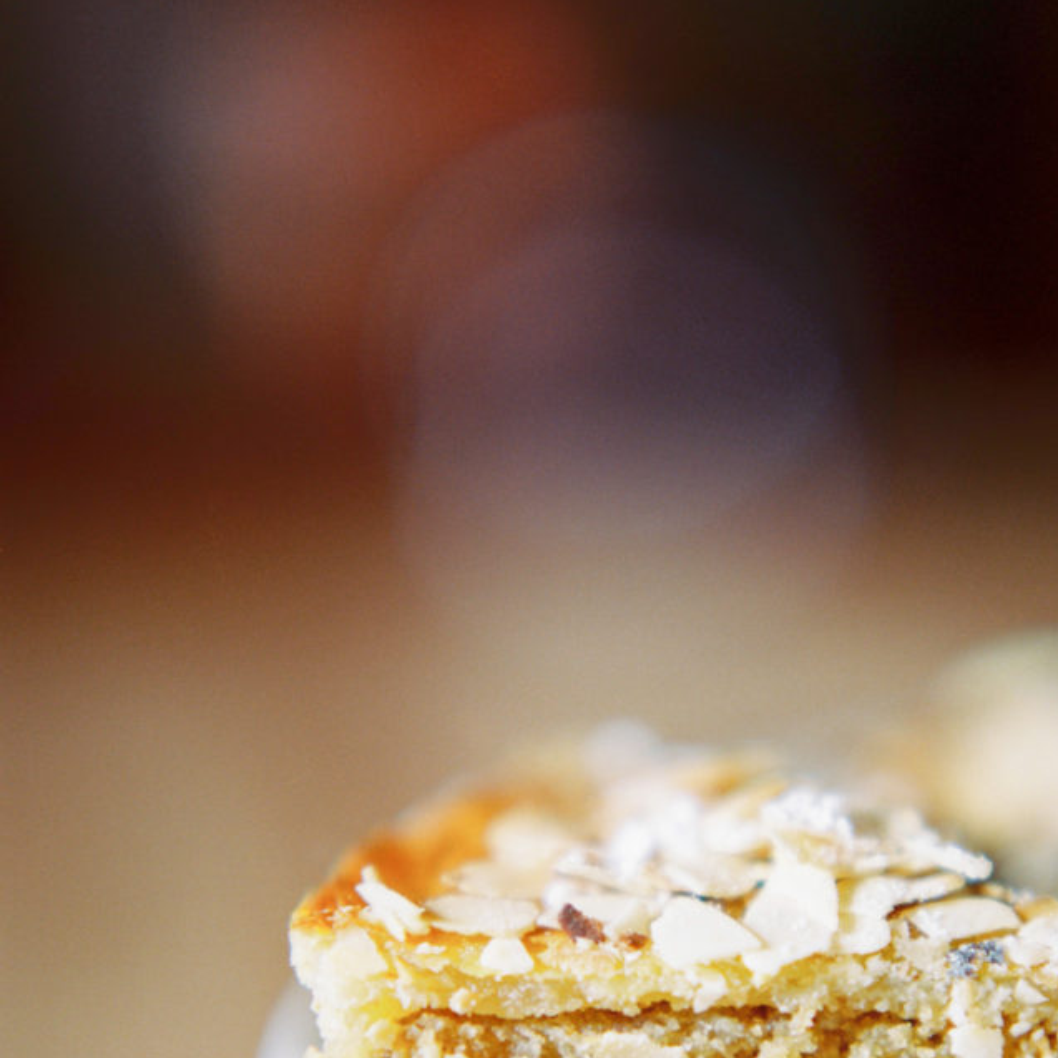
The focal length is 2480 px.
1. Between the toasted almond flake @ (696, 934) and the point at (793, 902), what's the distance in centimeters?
1.2
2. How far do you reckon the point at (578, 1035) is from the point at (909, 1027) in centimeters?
3.4
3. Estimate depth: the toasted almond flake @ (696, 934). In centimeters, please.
25.3
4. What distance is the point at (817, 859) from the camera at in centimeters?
26.4
